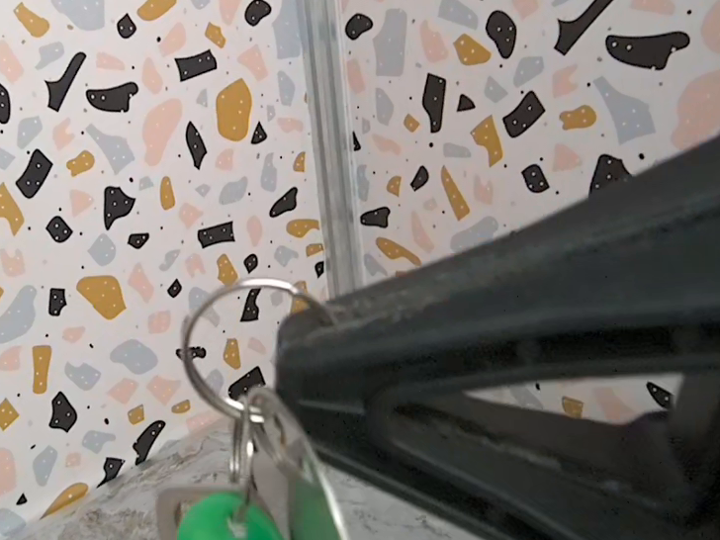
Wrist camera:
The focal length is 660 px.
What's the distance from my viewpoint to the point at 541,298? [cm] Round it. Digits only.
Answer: 9
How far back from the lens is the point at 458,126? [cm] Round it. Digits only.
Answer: 77
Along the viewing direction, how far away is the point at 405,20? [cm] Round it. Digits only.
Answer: 77
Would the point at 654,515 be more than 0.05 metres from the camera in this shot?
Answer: yes
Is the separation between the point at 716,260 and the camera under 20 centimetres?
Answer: yes
